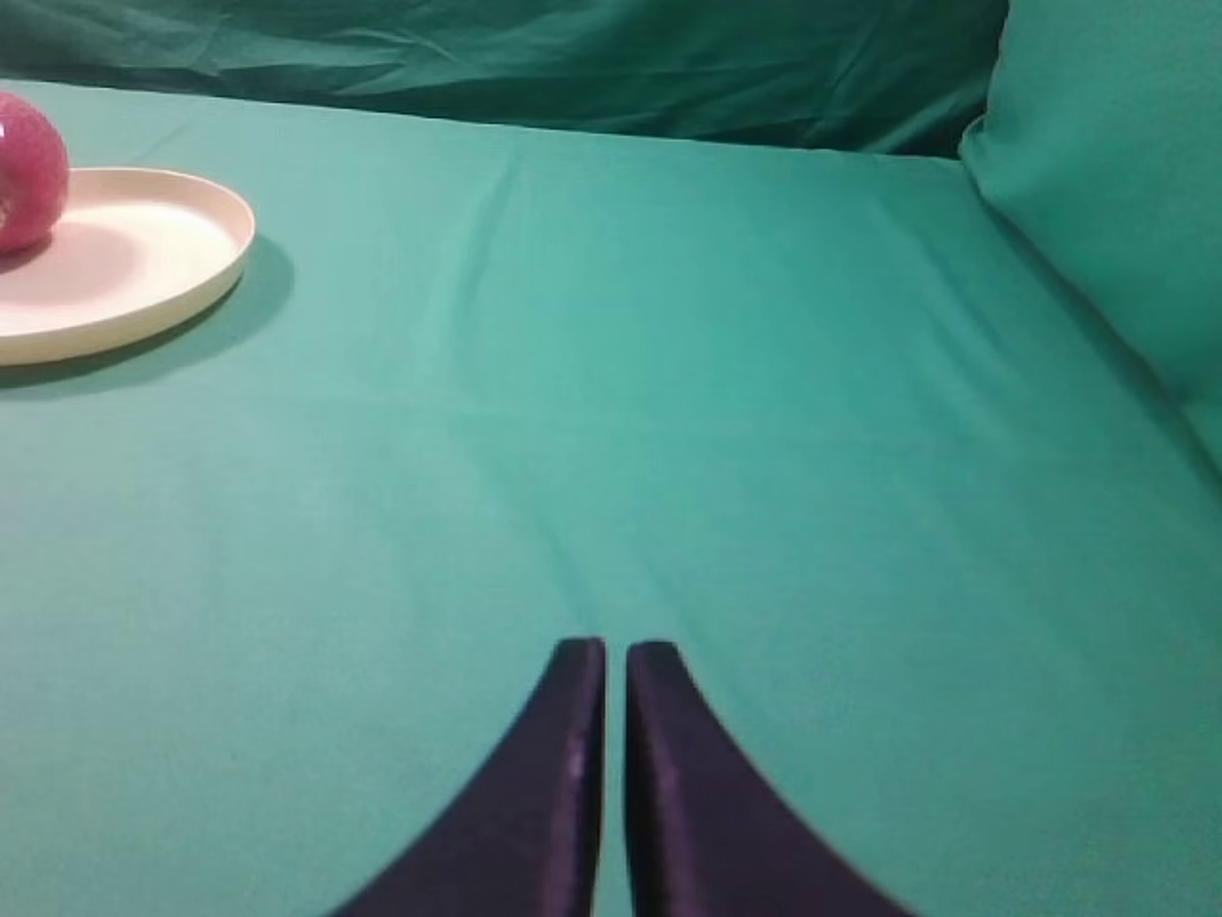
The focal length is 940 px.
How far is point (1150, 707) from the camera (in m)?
0.292
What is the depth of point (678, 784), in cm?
8.4
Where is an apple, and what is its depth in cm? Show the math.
Pixel: (31, 144)
Opposite edges: (34, 107), (34, 245)
Size in pixels = 245 - 107 = 138 px
Real size ≈ 6.3 cm
Distance from the camera = focal length * real size / size in pixels = 940 * 6.3 / 138 = 42.9 cm
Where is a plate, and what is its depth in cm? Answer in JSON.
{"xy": [146, 249], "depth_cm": 46.8}
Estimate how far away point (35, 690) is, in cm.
27.3
